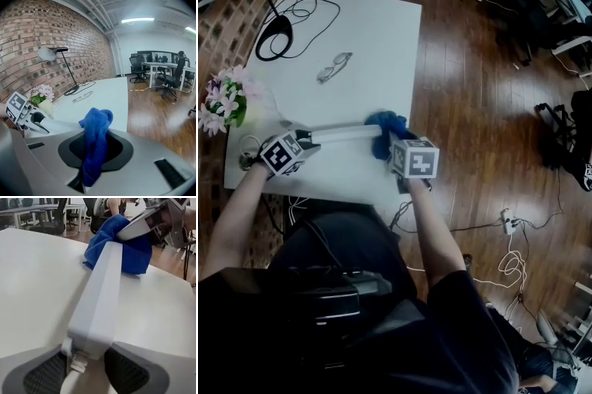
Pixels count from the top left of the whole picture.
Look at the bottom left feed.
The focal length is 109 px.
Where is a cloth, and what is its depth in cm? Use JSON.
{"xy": [132, 260], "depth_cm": 21.1}
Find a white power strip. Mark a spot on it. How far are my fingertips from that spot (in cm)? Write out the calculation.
Where the fingertips would meet: pixel (92, 339), depth ≈ 11.0 cm
White power strip: pixel (96, 293), depth ≈ 9.9 cm
Forward = object depth − fingertip depth = 9.9 − 11.0 = -1.1 cm
Right of the fingertips ≈ 0.3 cm
Down from the fingertips ≈ -4.9 cm
Distance = √(forward² + right² + down²) = √((-1.1)² + 0.3² + (-4.9)²) = 5.0 cm
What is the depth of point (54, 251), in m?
0.273
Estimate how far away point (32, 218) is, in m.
2.830
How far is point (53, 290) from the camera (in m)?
0.168
